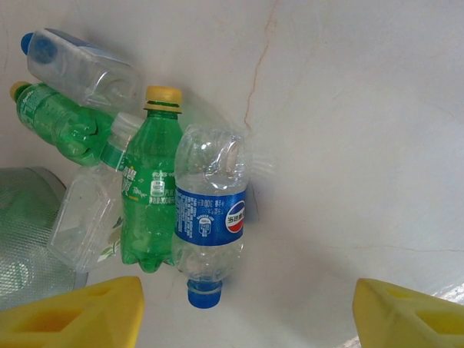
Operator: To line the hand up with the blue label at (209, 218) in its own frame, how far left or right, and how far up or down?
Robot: You'd move 0.029 metres left and 0.051 metres down.
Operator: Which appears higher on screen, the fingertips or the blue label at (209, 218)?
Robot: The blue label at (209, 218) is higher in the camera image.
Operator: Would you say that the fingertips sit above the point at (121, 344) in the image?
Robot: Yes.
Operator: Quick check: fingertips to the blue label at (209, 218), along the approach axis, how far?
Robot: Something like 0.120 metres.
